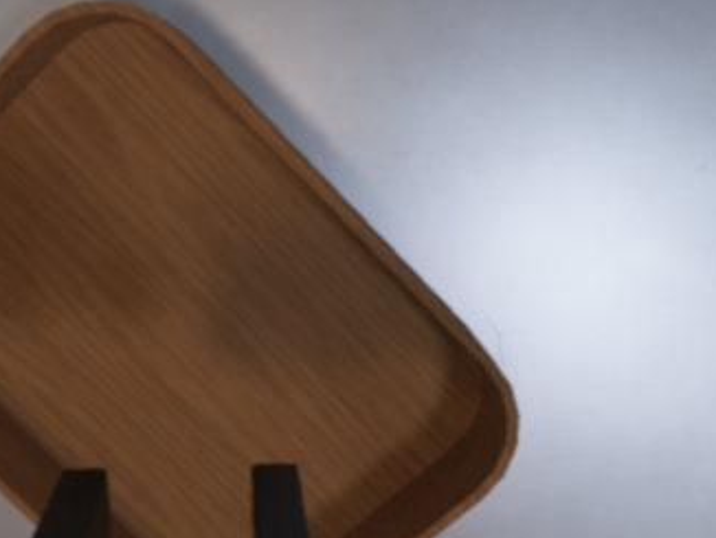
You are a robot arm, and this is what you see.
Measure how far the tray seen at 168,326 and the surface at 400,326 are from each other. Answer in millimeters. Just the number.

61

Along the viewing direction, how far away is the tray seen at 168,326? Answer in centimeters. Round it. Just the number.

17

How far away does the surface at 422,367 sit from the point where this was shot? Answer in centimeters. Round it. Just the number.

18

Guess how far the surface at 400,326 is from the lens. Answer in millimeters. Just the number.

181

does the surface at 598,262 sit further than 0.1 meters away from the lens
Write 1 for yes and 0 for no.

1

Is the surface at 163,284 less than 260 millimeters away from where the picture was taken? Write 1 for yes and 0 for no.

1

